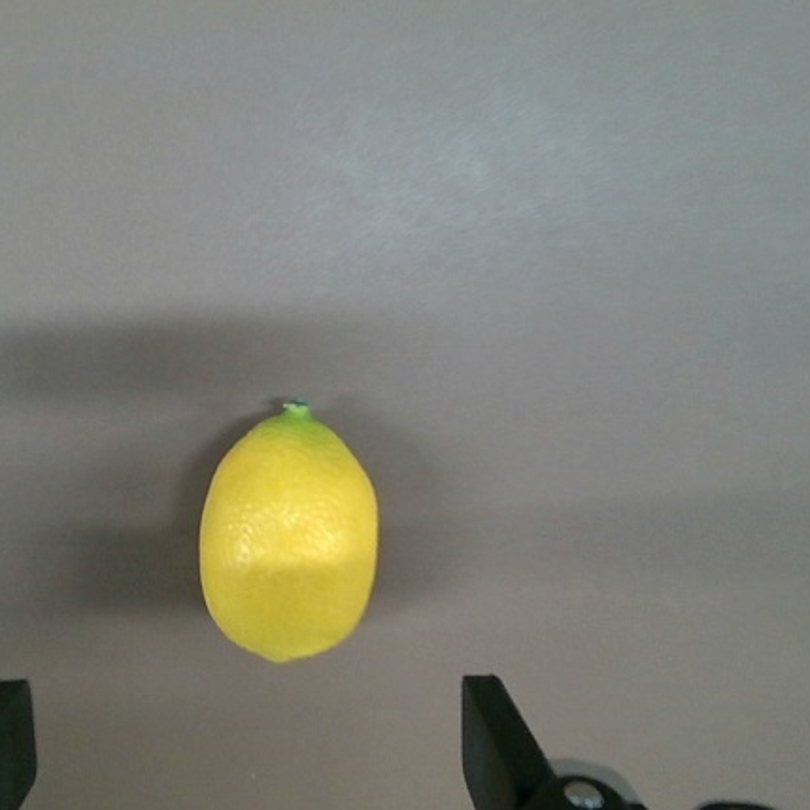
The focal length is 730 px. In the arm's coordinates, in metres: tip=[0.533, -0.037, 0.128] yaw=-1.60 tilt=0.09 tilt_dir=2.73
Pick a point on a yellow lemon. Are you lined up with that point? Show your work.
Yellow lemon: at (289, 537)
Where the gripper would land: (266, 577)
Gap right in the image ≈ 0.008 m
Gap up in the image ≈ 0.012 m
Image right, in the arm's axes = (cos(yaw), sin(yaw)) = (cos(-1.60), sin(-1.60)) = (-0.029, -1.000)
Image up, in the arm's axes = (-sin(yaw), cos(yaw)) = (1.000, -0.029)
Move = gap right × image right + gap up × image up = 0.008 × (-0.029, -1.000) + 0.012 × (1.000, -0.029) = (0.012, -0.008) m
Goal = tip + move = (0.533, -0.037) + (0.012, -0.008) = (0.545, -0.045) m
Length of the move = √(0.012² + (-0.008)²) = 0.014 m
Lined up (within 0.02 m)? 0.014 < 0.02, so yes
